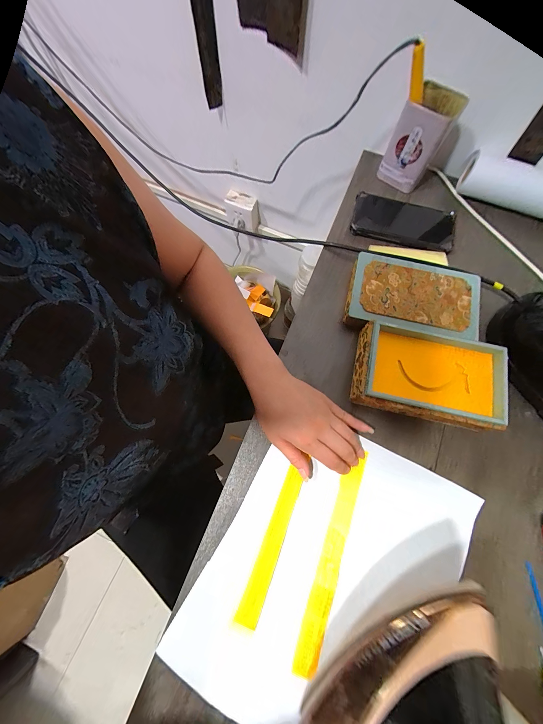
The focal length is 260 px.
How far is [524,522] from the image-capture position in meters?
0.332

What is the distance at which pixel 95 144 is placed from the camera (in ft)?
0.612

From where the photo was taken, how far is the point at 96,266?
0.194 meters

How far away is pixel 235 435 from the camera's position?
1046mm

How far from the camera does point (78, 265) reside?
184 millimetres

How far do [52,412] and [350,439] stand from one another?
286mm

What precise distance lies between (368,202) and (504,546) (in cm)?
56.2

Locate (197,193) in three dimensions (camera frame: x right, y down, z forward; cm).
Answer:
(-22.4, -50.7, 79.6)

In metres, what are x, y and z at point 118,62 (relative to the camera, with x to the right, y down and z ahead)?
(-0.331, -0.646, 0.570)

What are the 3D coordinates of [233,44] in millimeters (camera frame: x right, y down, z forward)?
(-64, -542, 451)

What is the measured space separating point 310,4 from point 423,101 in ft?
0.687

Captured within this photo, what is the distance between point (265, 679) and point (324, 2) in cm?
79.5

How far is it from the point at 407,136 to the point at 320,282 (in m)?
0.238

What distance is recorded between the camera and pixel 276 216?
74.6 centimetres

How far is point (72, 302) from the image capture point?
0.181 m

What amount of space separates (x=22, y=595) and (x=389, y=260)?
55.76 inches

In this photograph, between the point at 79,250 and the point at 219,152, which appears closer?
the point at 79,250

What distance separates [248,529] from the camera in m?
0.331

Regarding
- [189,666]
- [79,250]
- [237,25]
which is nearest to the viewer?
[79,250]

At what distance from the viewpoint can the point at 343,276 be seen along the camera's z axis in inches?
16.57

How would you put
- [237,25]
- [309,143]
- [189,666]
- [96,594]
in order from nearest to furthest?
[189,666] < [237,25] < [309,143] < [96,594]

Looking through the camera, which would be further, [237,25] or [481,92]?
[237,25]

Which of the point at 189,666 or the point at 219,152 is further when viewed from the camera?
the point at 219,152
